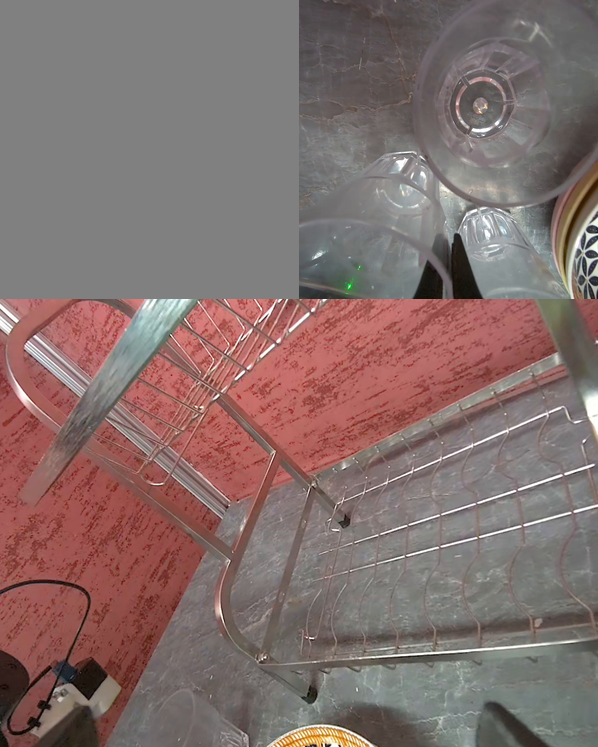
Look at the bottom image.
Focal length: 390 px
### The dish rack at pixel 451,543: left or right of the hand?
To grasp the dish rack at pixel 451,543, the jaws have to slide right.

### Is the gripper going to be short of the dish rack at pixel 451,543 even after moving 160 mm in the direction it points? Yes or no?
Yes

